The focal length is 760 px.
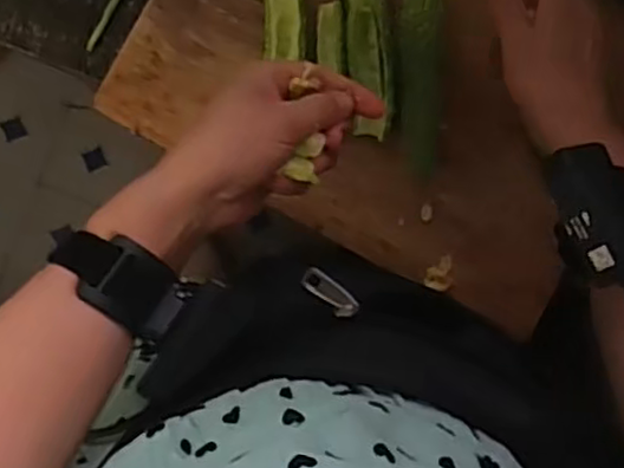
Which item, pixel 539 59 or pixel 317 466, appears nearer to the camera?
pixel 317 466

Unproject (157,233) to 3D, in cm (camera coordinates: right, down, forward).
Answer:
(-7.6, -0.1, 38.6)

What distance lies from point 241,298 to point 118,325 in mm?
63

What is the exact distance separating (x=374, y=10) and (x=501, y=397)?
0.928ft

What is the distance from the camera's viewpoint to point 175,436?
0.372m

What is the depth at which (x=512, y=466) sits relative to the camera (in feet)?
1.275

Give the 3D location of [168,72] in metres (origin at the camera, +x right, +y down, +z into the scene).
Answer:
(-0.104, -0.118, 0.559)

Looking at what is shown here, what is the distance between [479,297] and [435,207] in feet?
0.257

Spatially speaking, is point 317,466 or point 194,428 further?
point 194,428

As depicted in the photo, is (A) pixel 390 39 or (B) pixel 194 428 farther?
(A) pixel 390 39

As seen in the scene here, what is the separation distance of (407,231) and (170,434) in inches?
10.58

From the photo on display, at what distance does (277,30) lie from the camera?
1.805 ft

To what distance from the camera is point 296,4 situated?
54.9 centimetres

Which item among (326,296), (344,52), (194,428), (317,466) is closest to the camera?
(317,466)

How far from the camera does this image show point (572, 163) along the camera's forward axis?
1.242 ft

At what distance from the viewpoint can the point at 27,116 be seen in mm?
1279

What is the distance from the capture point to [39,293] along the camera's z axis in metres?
0.363

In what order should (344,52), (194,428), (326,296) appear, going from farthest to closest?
(344,52) → (326,296) → (194,428)

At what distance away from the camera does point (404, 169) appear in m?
0.569

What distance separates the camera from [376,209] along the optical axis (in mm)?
576

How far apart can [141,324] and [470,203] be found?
0.295 m

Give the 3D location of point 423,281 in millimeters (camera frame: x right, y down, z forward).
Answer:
(86, 36, 583)

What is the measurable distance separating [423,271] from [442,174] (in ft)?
0.248
